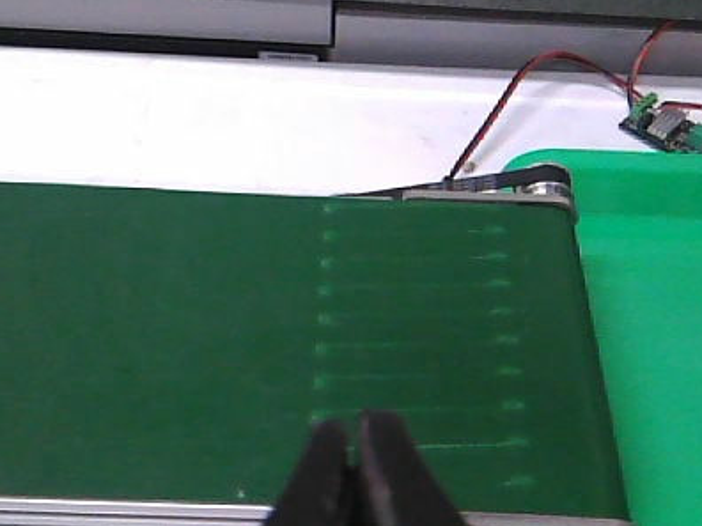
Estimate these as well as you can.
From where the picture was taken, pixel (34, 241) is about 15 inches away.
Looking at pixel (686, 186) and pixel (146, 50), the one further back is pixel (146, 50).
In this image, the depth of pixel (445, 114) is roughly 21 inches.
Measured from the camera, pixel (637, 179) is 18 inches away.
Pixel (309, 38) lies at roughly 22 inches from the camera.
